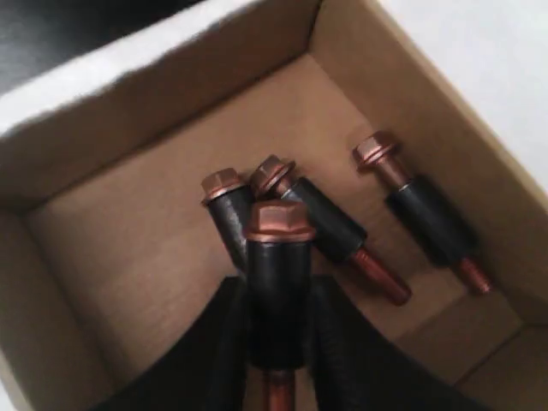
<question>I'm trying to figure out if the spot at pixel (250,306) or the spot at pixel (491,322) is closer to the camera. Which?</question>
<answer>the spot at pixel (250,306)</answer>
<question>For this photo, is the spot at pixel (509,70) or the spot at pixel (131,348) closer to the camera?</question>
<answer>the spot at pixel (131,348)</answer>
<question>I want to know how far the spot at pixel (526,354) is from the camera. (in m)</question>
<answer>0.157 m</answer>
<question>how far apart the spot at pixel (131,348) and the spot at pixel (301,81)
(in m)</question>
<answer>0.135 m</answer>
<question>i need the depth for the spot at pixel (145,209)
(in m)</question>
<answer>0.180 m</answer>
